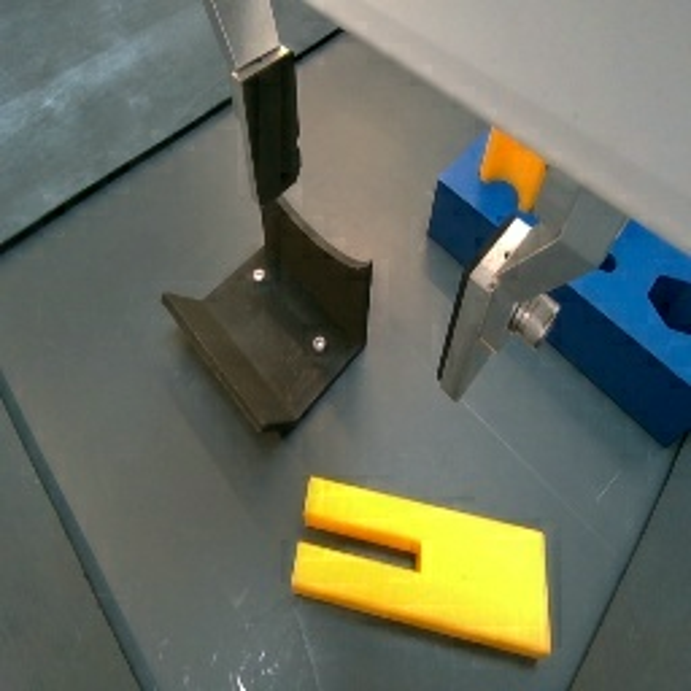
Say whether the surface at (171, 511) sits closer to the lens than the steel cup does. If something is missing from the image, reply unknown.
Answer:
unknown
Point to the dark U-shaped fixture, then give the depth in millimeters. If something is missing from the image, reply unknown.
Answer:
(271, 330), 342 mm
